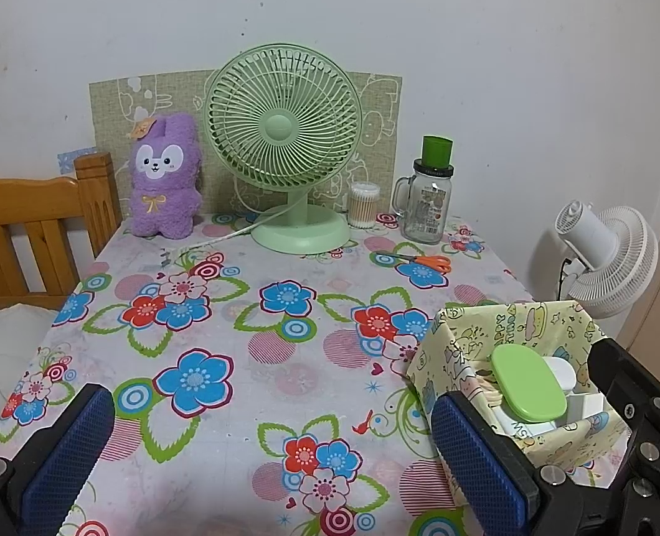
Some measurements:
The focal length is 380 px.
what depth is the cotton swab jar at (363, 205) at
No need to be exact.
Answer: ~70 cm
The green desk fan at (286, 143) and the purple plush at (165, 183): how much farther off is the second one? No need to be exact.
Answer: ~11 cm
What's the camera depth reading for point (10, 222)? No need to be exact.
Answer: ~61 cm
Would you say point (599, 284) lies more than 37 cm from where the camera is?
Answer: yes
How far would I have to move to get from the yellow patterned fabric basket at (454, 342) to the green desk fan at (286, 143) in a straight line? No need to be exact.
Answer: ~33 cm
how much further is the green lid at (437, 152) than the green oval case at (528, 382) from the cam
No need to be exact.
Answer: ~31 cm
